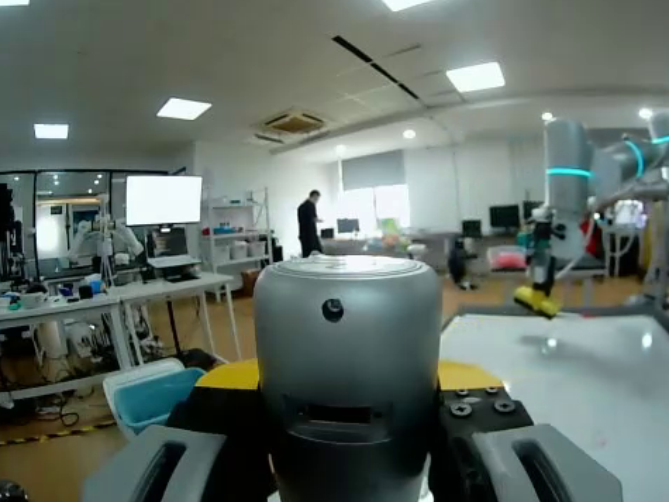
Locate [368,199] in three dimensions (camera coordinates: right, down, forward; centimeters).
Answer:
(63.5, -96.8, 555.1)

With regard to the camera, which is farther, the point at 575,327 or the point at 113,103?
the point at 113,103

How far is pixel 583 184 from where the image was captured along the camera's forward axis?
413 millimetres

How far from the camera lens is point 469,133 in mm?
4385

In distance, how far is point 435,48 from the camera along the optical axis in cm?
220.4

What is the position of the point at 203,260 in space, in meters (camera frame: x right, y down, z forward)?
(-2.137, 0.170, 4.545)

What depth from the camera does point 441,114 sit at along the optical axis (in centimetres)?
372.5

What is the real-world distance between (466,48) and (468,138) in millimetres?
2478

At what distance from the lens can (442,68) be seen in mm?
2587

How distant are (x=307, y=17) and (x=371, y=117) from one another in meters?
2.59

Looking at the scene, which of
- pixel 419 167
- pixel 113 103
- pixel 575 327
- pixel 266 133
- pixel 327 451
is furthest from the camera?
pixel 419 167

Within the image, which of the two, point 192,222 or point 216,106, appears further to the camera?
point 216,106

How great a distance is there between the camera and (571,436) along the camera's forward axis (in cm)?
23.2

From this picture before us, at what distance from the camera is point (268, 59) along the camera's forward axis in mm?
2343

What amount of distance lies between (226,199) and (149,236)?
288.3cm

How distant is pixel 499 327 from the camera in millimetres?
647

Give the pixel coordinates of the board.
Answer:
(603, 380)

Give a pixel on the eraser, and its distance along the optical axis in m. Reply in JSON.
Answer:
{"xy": [533, 298], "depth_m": 0.528}

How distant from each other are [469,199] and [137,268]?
15.891 feet

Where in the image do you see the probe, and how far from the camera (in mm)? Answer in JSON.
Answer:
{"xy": [344, 391], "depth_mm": 68}
